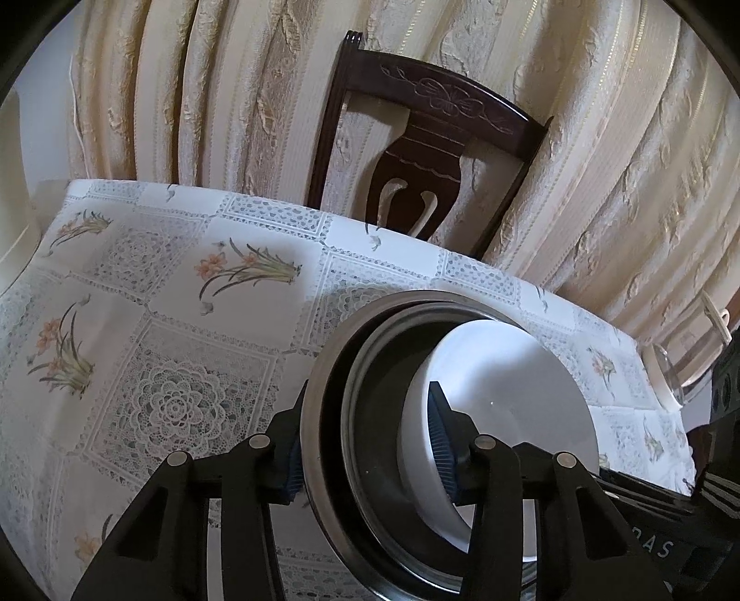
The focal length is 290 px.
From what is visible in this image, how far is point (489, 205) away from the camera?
19.76 inches

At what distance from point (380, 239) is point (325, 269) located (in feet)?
0.209

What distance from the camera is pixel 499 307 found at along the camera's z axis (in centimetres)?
24.5

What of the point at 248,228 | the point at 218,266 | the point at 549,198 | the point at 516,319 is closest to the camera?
the point at 218,266

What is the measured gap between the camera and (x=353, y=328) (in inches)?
4.58

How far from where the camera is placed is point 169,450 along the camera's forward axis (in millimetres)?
97

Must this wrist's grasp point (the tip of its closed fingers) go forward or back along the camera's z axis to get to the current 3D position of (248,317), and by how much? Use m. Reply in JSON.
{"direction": "forward", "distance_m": 0.027}

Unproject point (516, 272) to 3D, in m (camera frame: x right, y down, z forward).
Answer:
(0.263, -0.075, 0.464)

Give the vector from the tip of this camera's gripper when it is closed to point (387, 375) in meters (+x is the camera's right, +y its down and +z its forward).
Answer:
(0.007, -0.009, -0.014)

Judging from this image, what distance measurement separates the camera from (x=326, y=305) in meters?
0.181

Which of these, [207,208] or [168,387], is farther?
[207,208]

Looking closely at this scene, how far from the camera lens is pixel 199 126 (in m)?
0.362

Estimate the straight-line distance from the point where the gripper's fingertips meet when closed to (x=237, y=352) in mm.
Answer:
75

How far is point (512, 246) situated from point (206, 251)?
44.1cm

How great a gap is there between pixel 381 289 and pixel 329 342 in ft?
0.339

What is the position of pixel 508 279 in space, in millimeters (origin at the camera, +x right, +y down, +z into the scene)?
(143, -35, 269)

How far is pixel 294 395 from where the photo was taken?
0.459 feet

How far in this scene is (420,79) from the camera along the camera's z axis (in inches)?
13.13

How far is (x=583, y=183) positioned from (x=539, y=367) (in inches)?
15.42

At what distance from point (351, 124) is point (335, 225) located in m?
0.333

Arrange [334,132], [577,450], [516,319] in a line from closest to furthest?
[577,450], [516,319], [334,132]

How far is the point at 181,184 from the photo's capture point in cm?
44.3

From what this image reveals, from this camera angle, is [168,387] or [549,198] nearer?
[168,387]

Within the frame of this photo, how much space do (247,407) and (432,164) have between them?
0.463 metres

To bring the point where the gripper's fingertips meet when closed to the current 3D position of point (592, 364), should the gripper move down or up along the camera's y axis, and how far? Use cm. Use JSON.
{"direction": "down", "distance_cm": 2.4}

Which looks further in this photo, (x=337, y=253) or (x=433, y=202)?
(x=433, y=202)

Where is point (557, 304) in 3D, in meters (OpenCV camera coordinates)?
(0.218, -0.010, 0.283)
